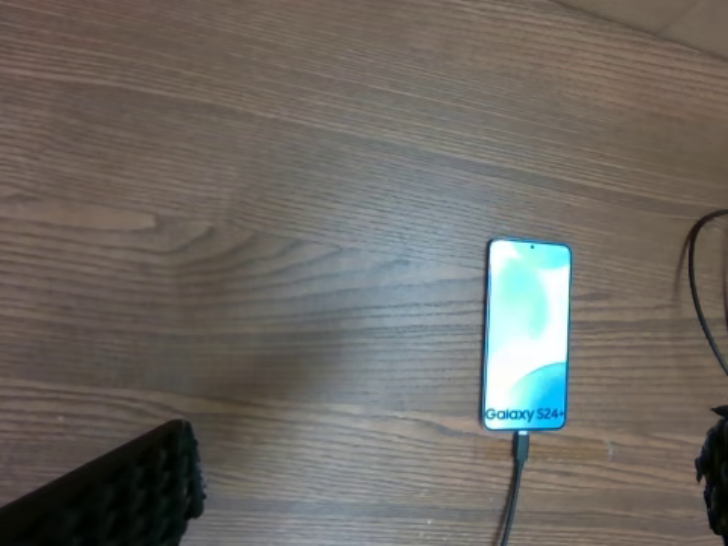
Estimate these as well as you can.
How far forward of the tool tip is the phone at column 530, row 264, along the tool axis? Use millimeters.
306 millimeters.
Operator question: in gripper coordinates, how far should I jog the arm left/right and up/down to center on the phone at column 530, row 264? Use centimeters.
Right by 7.8 centimeters, down by 10.3 centimeters.
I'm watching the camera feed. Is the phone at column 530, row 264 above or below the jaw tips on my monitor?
Above.
